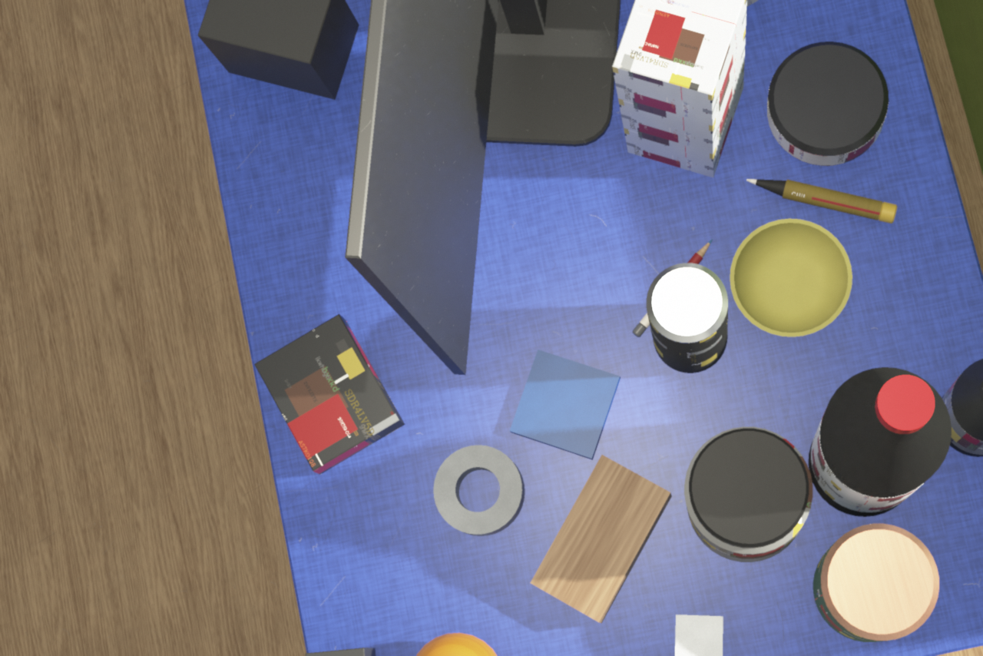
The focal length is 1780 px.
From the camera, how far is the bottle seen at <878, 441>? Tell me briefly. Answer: Maybe 1.02 metres.
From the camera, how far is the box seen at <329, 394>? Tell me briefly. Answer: Maybe 1.29 metres.
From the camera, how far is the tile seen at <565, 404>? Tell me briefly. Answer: Maybe 1.28 metres.
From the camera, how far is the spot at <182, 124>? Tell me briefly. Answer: Maybe 2.36 metres.
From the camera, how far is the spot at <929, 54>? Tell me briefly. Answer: Maybe 2.25 metres.
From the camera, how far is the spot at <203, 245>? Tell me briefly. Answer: Maybe 2.33 metres.
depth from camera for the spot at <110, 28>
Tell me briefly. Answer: Roughly 2.40 metres from the viewpoint.
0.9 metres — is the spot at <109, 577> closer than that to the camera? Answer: nope
